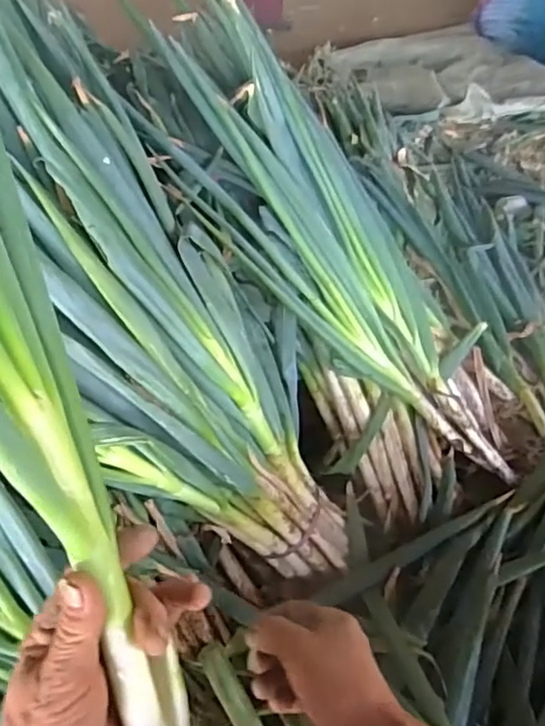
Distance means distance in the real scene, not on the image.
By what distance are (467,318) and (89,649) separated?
102.2cm

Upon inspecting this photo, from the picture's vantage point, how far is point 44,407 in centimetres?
26.4

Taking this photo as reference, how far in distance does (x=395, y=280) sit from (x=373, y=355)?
0.446 ft

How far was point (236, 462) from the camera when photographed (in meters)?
0.729

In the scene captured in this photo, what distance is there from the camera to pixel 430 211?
1.299 m

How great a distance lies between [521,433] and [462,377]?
0.175m

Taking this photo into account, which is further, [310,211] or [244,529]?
[310,211]

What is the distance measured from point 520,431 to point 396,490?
33.0 centimetres

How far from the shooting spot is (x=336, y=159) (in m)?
0.917

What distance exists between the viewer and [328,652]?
1.203ft

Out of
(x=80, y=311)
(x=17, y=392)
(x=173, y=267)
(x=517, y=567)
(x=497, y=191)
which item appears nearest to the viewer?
(x=17, y=392)

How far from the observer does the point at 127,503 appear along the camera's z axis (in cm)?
72.5

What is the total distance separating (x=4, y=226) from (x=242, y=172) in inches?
24.40

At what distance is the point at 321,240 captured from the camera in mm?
902

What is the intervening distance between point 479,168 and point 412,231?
0.781 metres

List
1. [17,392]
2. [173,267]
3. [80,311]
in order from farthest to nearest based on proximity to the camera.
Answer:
[173,267] > [80,311] > [17,392]

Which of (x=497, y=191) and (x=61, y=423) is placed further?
(x=497, y=191)

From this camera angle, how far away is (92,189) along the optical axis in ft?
1.990

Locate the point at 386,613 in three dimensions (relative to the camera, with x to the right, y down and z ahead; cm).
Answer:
(15.4, 34.3, 79.5)

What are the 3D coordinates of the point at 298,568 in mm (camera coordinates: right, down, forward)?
(37, 304, 853)

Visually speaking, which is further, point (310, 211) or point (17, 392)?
point (310, 211)

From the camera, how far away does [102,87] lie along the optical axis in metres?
0.683

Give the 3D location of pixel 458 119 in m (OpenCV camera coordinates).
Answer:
(0.636, -0.840, 2.031)
